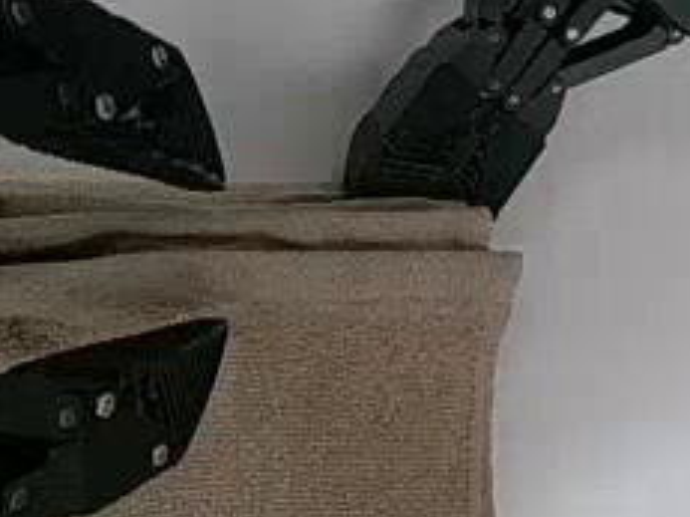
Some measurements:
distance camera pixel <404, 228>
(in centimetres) Around 23.5 cm.
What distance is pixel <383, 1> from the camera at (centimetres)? It's roughly 26.2 cm from the lens.
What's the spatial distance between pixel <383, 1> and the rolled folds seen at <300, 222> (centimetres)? It's about 10.0 cm.
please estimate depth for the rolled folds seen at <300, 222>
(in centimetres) Somewhere near 23.6 cm.
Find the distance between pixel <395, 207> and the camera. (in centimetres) Estimated at 23.3 cm.
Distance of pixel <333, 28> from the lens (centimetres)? Around 25.9 cm.
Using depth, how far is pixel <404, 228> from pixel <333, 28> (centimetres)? approx 8.8 cm
